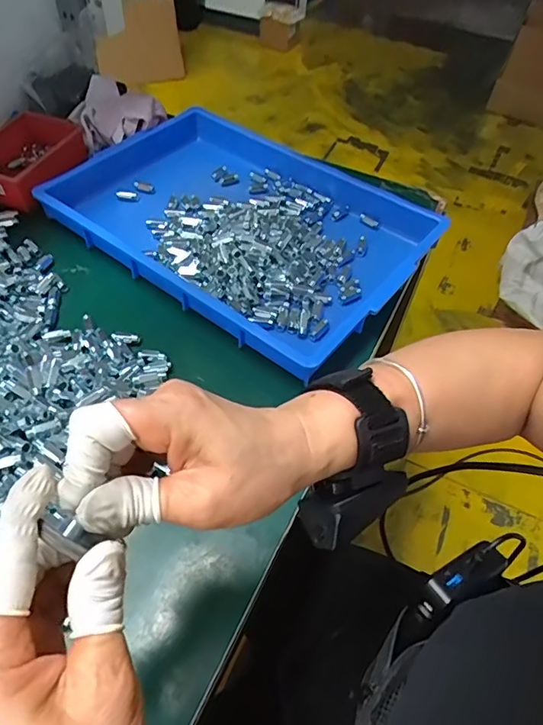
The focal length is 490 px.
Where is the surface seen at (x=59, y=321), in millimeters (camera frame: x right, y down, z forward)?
(-224, -43, 522)

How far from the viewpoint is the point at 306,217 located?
2.075 feet

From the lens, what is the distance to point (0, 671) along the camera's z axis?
17.5 cm

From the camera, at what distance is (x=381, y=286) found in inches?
21.51

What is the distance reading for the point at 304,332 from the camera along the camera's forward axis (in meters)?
0.517

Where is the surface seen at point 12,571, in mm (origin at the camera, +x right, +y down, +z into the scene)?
(-98, 79, 187)

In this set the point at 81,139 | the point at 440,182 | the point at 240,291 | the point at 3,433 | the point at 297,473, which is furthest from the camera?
the point at 440,182

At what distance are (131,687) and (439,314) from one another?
1.677 metres

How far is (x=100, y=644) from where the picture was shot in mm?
193

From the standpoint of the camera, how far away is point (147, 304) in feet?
1.832

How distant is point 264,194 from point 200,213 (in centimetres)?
9.1

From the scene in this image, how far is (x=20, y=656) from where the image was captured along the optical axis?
182mm

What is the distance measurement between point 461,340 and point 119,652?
248mm

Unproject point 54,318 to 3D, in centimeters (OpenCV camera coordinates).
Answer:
(-23.0, -4.6, 52.3)

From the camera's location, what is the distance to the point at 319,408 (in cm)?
26.3

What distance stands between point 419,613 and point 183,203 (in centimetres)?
53.3

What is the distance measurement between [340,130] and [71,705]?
255.4 centimetres

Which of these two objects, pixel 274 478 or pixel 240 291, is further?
pixel 240 291

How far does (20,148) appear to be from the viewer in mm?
673

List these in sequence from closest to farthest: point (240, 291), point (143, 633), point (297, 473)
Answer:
1. point (297, 473)
2. point (143, 633)
3. point (240, 291)

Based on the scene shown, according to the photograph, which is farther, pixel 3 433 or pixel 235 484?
pixel 3 433

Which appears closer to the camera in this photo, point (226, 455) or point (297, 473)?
point (226, 455)

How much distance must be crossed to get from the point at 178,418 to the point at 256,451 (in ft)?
0.127
